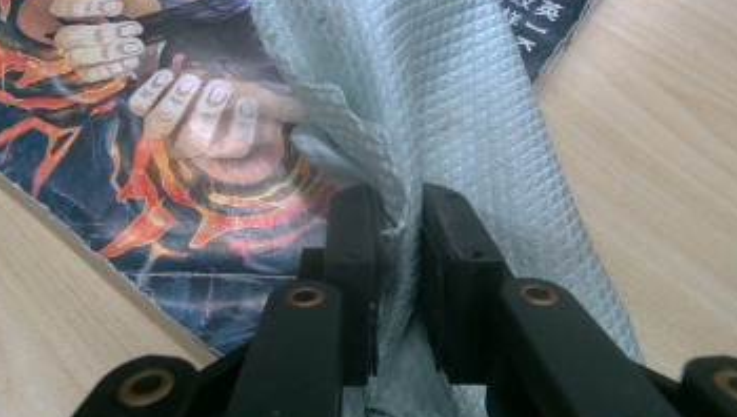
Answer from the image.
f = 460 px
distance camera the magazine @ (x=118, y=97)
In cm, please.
Maybe 12 centimeters.
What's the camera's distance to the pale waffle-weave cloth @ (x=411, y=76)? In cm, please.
10 centimeters, roughly.
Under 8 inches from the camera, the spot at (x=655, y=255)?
yes
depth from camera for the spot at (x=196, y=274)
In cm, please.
The spot at (x=196, y=274) sits about 11 centimeters away.
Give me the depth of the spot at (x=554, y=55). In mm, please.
144 millimeters, roughly.
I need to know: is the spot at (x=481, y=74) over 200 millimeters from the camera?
no
